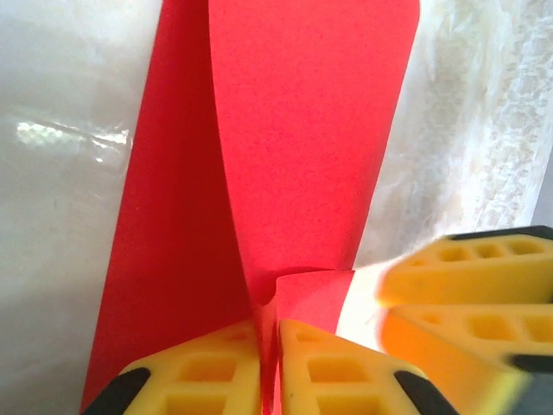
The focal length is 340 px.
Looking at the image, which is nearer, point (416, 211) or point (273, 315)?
point (273, 315)

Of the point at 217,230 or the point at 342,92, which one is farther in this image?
the point at 342,92

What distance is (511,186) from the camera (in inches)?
13.46

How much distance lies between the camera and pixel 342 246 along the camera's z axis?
0.437 feet

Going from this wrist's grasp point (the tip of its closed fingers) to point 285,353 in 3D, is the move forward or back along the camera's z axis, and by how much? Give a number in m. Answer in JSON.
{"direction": "back", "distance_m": 0.023}

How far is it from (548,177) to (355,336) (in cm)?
53.9

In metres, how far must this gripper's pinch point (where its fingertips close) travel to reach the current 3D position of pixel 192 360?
0.030

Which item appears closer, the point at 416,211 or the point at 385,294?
the point at 385,294

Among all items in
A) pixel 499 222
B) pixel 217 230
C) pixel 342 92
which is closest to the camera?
pixel 217 230

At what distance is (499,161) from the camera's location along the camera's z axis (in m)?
0.280

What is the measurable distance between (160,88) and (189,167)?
0.018 meters

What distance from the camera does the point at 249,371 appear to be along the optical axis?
6.3 cm

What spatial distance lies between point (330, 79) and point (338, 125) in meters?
0.016

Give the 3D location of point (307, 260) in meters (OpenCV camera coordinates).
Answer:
(0.013, 0.018, 0.120)

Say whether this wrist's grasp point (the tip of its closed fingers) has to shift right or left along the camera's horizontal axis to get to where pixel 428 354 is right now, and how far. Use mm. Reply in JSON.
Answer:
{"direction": "right", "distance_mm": 40}

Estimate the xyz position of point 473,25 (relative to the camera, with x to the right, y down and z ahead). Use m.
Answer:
(0.103, -0.094, 0.171)

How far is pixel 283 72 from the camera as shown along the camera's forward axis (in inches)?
3.64

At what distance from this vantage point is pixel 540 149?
1.349 feet

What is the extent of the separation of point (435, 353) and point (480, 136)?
0.192 m

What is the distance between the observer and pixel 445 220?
0.213 metres

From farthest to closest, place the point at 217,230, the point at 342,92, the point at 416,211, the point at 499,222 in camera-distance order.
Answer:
the point at 499,222, the point at 416,211, the point at 342,92, the point at 217,230

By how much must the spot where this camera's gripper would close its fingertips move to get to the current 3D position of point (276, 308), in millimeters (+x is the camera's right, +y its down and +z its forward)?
(1, -2, 19)

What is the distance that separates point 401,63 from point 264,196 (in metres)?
0.080

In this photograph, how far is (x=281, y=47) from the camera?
0.090m

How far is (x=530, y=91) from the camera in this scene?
0.301m

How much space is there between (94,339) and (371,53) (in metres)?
0.117

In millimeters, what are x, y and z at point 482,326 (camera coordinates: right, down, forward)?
(54, 29, 85)
